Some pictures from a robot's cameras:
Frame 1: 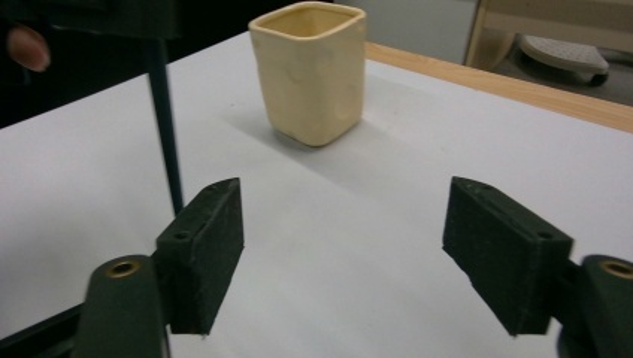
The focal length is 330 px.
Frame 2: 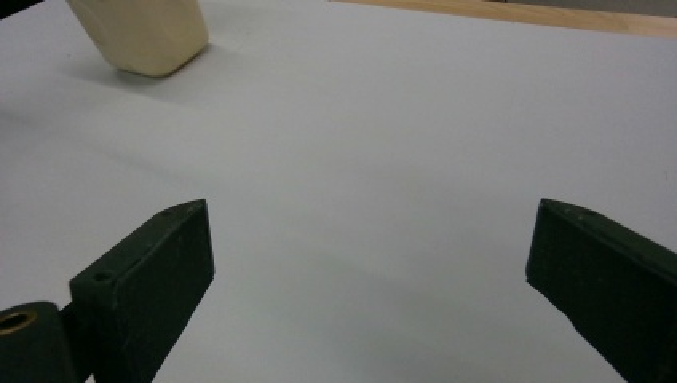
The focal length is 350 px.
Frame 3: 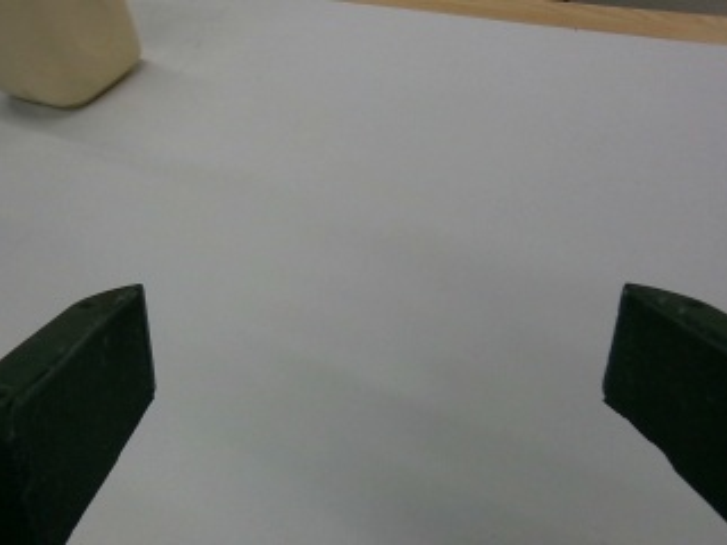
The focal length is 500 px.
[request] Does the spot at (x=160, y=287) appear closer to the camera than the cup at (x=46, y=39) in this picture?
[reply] yes
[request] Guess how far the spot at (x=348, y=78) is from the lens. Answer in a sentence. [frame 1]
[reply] Its depth is about 287 mm.
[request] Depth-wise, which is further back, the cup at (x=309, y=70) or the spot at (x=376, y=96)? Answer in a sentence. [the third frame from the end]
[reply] I think the spot at (x=376, y=96).
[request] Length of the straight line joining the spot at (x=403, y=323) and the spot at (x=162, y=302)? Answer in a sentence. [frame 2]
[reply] I get 114 mm.
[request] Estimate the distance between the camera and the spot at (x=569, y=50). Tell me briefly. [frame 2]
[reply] Maybe 292 mm.
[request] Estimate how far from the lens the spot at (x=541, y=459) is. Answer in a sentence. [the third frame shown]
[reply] The spot at (x=541, y=459) sits about 155 mm away.
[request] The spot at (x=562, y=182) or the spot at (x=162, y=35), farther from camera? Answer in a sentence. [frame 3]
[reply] That would be the spot at (x=162, y=35).
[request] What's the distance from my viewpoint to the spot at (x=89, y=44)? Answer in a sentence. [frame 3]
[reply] Its depth is about 289 mm.
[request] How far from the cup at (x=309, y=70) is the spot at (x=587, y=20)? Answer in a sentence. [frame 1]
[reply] They're about 1279 mm apart.
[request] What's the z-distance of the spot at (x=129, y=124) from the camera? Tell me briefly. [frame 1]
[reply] Estimated at 378 mm.
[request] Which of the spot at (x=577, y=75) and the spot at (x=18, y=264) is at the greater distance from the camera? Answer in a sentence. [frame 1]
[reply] The spot at (x=577, y=75) is deeper.
